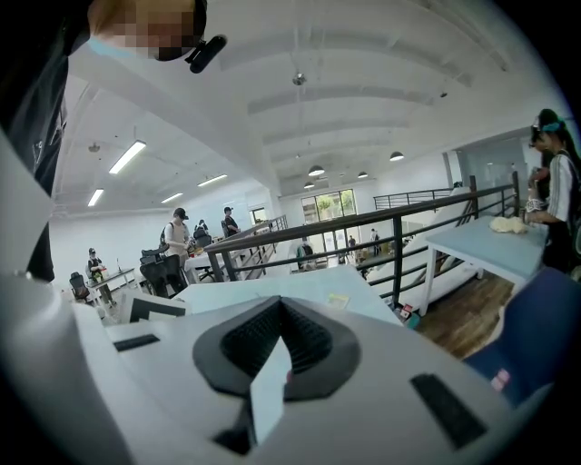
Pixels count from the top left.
- the point at 170,154 depth (meters): 2.9
- the point at 189,204 depth (from camera) (meters): 5.0
- depth to the point at 309,220 (meters): 6.2
- sensor-to-point at 351,211 distance (meters): 5.9
- more remote of the point at 260,274 and the point at 207,138: point at 260,274
